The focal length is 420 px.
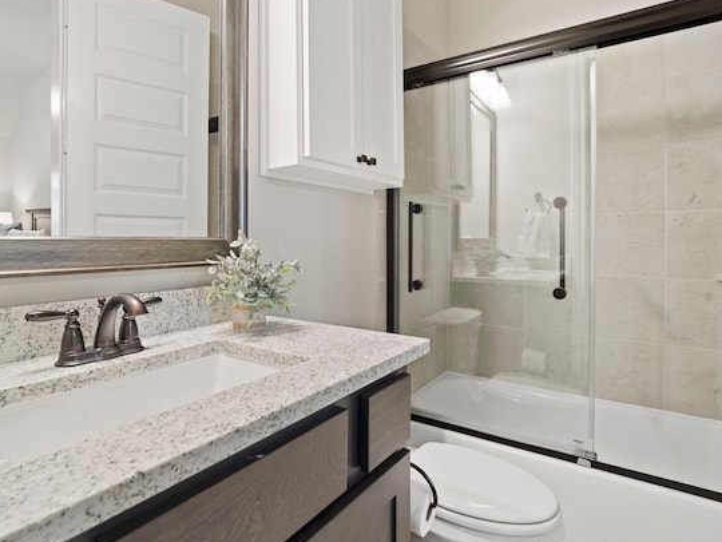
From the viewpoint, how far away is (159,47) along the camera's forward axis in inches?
41.2

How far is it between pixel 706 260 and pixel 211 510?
7.58ft

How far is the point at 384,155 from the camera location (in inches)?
61.5

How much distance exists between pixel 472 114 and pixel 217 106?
1.35 m

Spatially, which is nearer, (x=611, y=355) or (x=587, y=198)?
(x=587, y=198)

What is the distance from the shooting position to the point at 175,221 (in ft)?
3.59

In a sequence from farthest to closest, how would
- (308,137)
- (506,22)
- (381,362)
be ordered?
(506,22), (308,137), (381,362)

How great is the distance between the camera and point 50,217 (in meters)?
0.86

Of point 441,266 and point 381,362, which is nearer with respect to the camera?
point 381,362

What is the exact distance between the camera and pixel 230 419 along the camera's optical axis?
1.73 ft

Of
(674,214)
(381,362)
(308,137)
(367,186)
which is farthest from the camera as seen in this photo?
(674,214)

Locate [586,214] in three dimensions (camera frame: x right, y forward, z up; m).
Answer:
(0.98, 1.83, 0.24)

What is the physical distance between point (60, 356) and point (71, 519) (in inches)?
20.8

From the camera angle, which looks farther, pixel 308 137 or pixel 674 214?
pixel 674 214

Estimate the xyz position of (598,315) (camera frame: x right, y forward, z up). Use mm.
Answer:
(1237, 2199, -229)

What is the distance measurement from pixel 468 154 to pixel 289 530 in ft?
6.44

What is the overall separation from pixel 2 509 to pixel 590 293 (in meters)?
1.96

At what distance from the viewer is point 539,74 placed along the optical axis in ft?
6.12

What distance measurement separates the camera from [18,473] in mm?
404

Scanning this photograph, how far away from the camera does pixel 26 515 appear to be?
0.34 metres

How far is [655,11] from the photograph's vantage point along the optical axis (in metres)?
1.44

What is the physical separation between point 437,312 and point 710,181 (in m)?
1.39

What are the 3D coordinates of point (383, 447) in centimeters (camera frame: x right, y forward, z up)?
(4, 81, -34)
